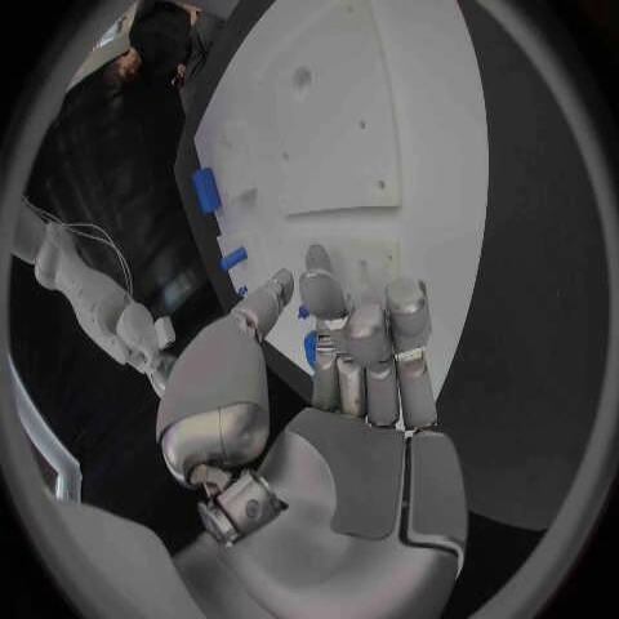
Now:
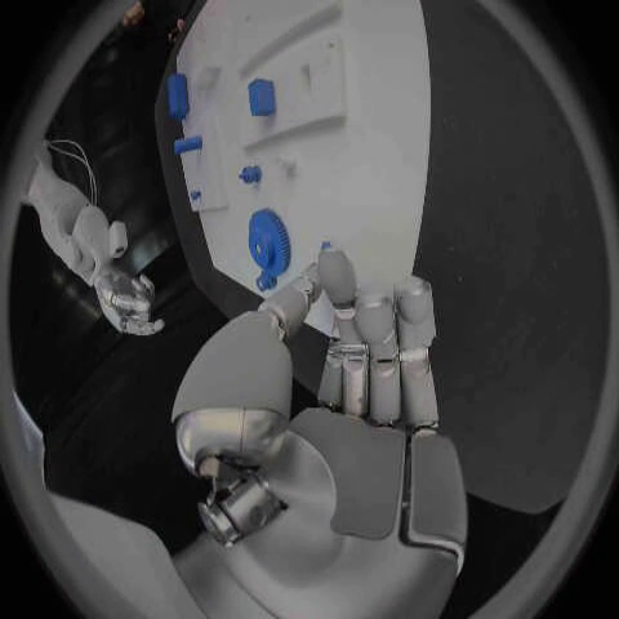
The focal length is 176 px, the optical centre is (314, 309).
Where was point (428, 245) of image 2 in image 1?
[448, 389]
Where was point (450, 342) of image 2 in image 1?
[460, 433]
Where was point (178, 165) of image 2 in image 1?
[212, 241]
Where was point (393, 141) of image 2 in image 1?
[433, 331]
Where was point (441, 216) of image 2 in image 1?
[459, 376]
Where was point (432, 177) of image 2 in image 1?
[457, 356]
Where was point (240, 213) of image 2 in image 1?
[292, 320]
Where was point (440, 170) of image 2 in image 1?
[463, 353]
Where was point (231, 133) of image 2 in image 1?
[278, 259]
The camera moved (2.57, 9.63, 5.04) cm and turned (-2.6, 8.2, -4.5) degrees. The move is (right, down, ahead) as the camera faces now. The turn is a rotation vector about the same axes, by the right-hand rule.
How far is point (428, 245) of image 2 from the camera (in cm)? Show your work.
Match in image 1: (448, 389)
Lens distortion: too large to triangulate
Depth by eye ≈ 9.9 cm
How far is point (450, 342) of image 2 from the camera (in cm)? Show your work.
Match in image 1: (460, 433)
Lens distortion: too large to triangulate
Depth by eye ≈ 11.4 cm
